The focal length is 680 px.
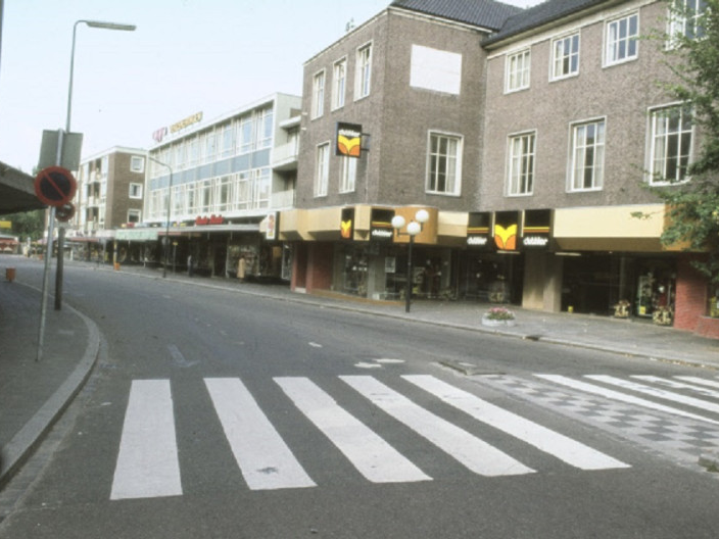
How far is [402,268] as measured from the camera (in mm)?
28407

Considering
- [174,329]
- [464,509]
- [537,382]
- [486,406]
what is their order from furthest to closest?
[174,329] → [537,382] → [486,406] → [464,509]

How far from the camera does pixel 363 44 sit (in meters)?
29.0

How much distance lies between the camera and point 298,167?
34.5m

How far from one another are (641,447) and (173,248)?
5663cm

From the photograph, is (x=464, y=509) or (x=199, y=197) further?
(x=199, y=197)

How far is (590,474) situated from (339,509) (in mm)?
2270

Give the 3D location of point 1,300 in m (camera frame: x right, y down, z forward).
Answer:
(-10.61, 0.92, 19.97)

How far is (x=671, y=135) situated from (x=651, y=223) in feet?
9.44

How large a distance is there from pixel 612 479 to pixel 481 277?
24565 mm

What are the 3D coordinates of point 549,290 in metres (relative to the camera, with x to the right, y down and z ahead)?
(7.00, 0.77, 25.23)

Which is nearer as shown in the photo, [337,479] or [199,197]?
[337,479]

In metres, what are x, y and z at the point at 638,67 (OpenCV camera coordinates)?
(8.69, -6.28, 21.42)

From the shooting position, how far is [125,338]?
1360 centimetres

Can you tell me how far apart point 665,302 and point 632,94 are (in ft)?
21.8

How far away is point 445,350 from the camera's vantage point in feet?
44.7

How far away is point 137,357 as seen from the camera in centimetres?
1121

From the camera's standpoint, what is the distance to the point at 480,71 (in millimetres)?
28731

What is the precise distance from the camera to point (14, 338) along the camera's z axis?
1203 cm

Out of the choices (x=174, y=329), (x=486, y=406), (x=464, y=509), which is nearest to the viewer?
(x=464, y=509)

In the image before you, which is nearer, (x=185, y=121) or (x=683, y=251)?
(x=683, y=251)

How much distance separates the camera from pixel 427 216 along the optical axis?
24154 millimetres

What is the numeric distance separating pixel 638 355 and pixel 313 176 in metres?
21.0
